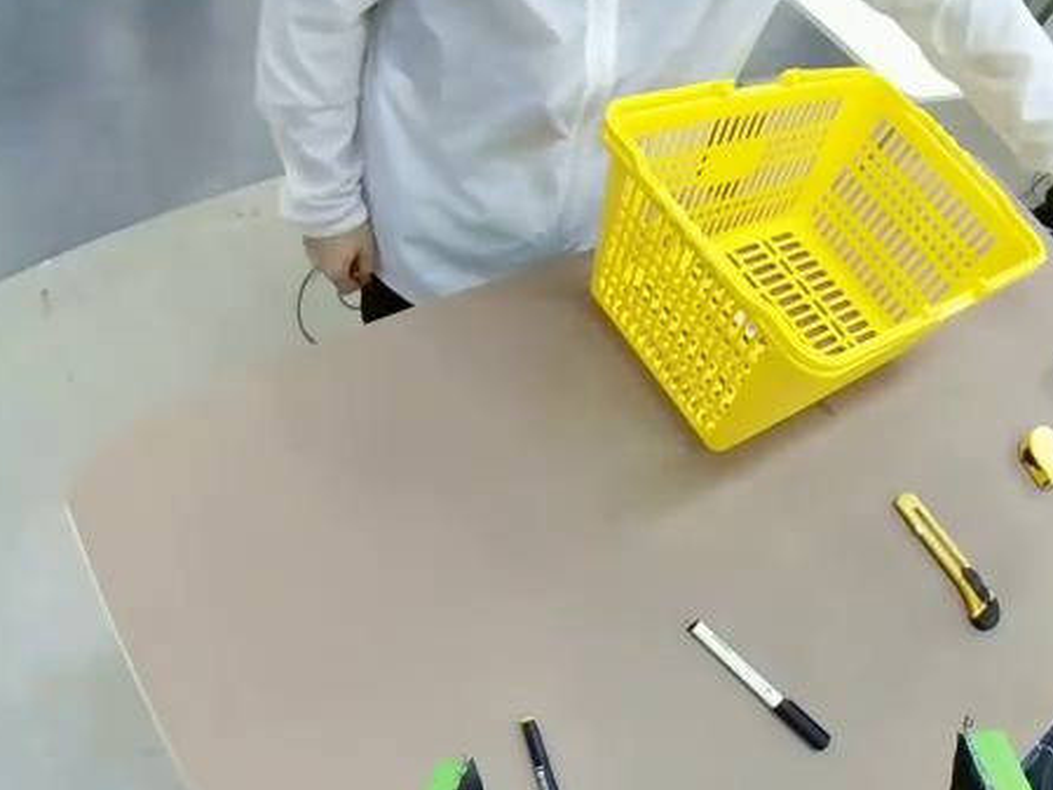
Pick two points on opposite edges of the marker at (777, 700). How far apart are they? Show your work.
True size ~ 13.8 cm
Endpoints: (692, 622), (826, 746)
Apparent size = sqrt((826 - 692)**2 + (746 - 622)**2) = 183 px
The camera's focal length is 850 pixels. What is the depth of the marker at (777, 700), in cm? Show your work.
Depth = focal length * true size / apparent size = 850 * 13.8 / 183 = 64.1 cm
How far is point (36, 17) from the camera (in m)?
1.733
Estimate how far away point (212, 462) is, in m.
0.551
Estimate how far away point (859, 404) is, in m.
0.780
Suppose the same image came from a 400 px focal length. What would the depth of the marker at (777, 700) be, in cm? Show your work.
Depth = focal length * true size / apparent size = 400 * 13.8 / 183 = 30.2 cm
